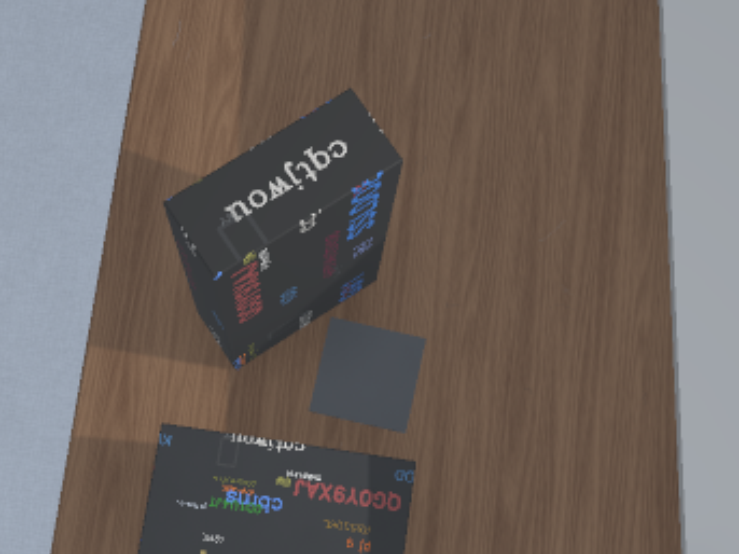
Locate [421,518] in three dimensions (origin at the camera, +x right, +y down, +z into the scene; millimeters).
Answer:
(27, 126, 630)

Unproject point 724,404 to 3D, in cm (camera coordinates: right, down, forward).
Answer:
(18.8, 6.8, 64.9)

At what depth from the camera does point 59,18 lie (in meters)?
1.718

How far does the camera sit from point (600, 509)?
25.06 inches

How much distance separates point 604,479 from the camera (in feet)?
2.104

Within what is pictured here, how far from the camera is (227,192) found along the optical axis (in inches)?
19.23

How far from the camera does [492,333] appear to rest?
2.167 ft

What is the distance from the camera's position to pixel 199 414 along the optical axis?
0.638 meters

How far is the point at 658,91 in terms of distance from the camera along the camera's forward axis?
706 mm

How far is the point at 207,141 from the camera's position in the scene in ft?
2.238

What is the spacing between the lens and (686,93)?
2.291 ft
